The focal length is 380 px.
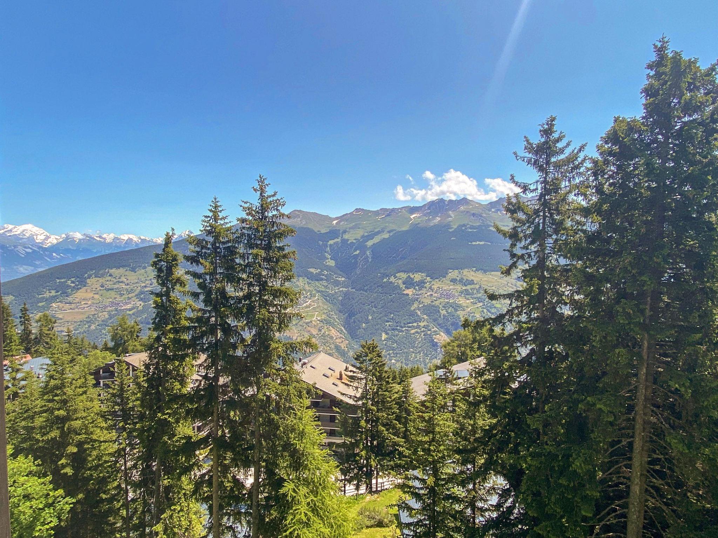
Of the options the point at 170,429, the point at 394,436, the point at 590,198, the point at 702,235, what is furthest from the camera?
the point at 394,436

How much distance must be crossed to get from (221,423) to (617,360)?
14757mm

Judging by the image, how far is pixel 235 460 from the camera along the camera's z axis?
1554 cm

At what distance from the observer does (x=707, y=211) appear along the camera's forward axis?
37.2ft

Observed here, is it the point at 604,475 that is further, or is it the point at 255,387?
the point at 255,387

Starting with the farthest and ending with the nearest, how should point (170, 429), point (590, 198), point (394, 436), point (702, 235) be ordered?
point (394, 436) → point (170, 429) → point (590, 198) → point (702, 235)

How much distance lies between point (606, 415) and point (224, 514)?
14.9 metres

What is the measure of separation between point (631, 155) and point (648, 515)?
466 inches

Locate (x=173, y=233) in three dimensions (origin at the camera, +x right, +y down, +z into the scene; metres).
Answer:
(-8.39, -1.59, 17.27)

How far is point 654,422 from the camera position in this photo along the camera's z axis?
462 inches

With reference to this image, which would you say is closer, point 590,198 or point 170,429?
point 590,198

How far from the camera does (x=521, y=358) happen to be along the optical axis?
15125 millimetres

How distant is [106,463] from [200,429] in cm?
795

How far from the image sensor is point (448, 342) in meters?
63.0

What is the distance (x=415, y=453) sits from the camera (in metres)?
16.4

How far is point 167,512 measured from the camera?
16.8 metres

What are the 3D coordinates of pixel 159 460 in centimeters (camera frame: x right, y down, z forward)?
(-930, 894, 1778)

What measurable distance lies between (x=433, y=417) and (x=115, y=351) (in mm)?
48849

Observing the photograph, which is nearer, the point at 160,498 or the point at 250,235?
the point at 250,235

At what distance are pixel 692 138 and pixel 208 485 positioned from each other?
70.3ft

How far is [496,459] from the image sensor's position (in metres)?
14.7

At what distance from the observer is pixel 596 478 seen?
40.0 feet

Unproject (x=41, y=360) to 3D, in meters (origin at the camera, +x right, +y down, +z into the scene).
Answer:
(-47.16, 13.67, 56.72)
